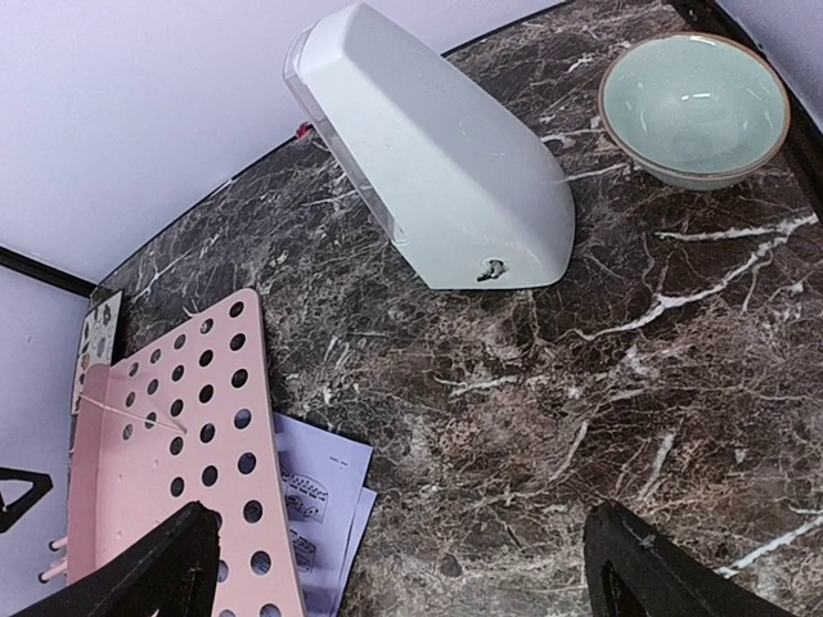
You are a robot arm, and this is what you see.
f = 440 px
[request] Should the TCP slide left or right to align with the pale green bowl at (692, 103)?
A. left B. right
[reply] B
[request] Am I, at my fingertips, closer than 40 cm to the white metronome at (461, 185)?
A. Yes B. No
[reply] A
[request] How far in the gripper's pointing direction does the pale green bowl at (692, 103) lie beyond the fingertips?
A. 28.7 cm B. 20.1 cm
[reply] B
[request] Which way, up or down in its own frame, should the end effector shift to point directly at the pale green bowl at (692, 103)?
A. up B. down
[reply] A
